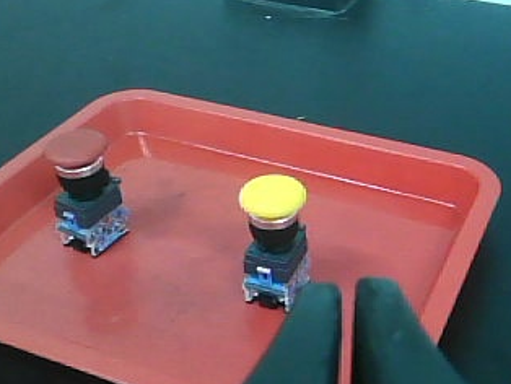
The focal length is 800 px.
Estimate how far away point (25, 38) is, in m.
0.819
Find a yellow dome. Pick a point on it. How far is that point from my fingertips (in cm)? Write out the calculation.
Where the fingertips would meet: pixel (347, 342), depth ≈ 12.0 cm
Yellow dome: pixel (272, 197), depth ≈ 45.3 cm
Ahead = object depth − fingertip depth = 45.3 − 12.0 = 33.3 cm
Right of the fingertips ≈ -4.2 cm
Down from the fingertips ≈ 0.2 cm
Straight-line distance = √(ahead² + right² + down²) = √(33.3² + (-4.2)² + 0.2²) = 33.6 cm
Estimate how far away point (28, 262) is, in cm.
52.2
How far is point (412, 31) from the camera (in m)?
0.827
